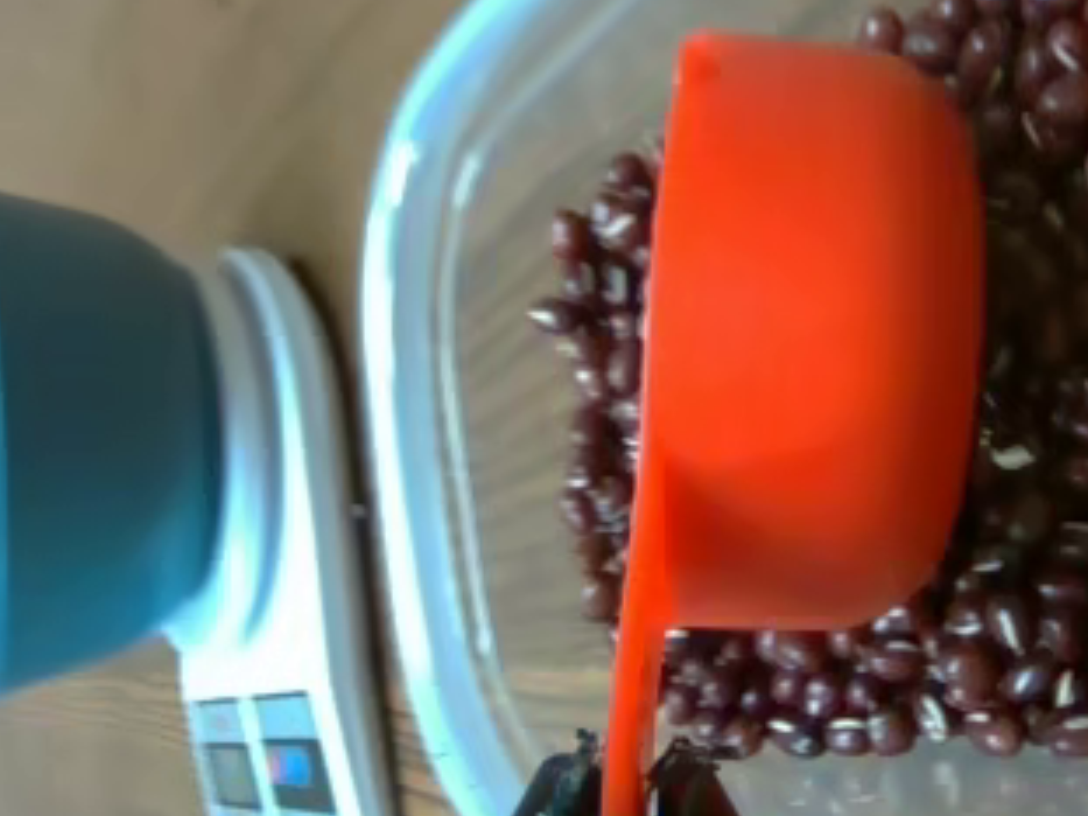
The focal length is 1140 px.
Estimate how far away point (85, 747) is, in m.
0.732
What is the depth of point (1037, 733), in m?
0.130
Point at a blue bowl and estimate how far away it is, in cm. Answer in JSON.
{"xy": [78, 351], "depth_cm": 31.8}
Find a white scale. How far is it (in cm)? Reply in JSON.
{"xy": [271, 632], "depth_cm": 36.9}
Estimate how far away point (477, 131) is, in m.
0.158
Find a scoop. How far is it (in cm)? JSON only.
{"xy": [816, 236], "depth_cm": 9.4}
